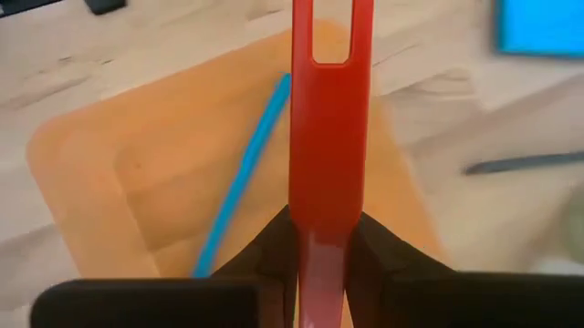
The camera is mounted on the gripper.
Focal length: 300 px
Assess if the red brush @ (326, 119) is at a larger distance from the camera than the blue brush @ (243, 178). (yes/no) No.
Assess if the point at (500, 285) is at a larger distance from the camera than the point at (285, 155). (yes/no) No.
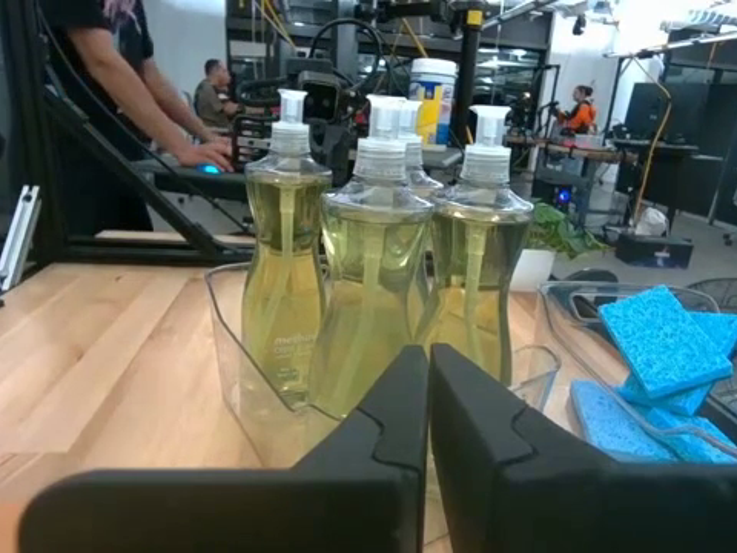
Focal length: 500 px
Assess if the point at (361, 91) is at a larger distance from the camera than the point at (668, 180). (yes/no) No.
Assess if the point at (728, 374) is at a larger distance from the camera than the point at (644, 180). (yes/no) No.
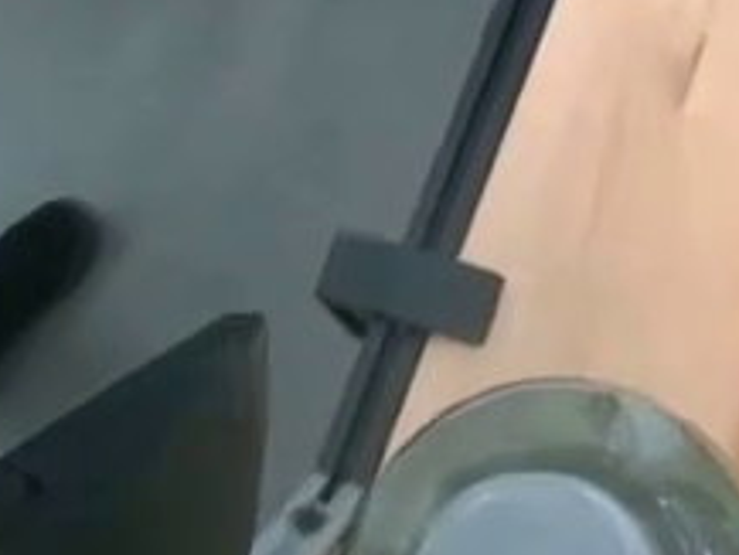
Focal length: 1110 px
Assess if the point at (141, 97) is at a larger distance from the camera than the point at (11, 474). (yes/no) Yes.
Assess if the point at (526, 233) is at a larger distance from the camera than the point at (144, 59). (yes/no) No.
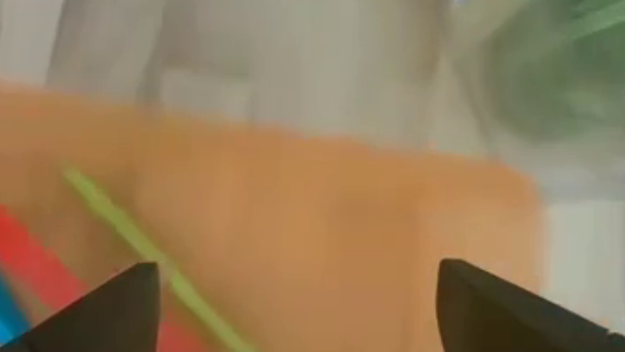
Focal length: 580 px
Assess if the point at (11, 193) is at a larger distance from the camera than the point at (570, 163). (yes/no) No.
